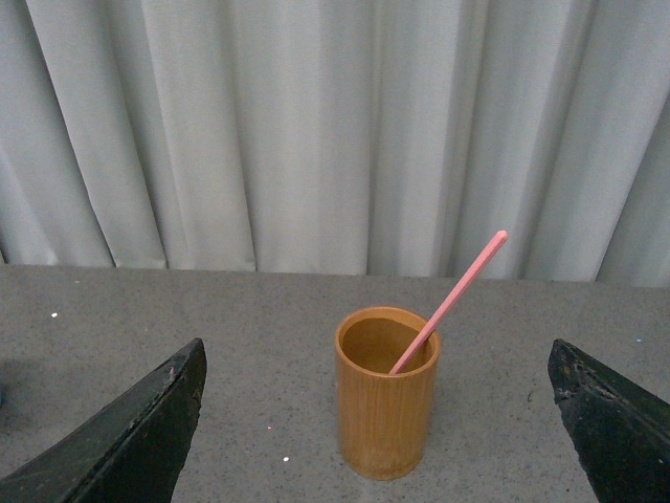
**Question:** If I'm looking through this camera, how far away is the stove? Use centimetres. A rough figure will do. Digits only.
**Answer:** Stove not found.

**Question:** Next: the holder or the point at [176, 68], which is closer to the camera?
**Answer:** holder

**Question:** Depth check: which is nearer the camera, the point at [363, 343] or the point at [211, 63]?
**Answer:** point at [363, 343]

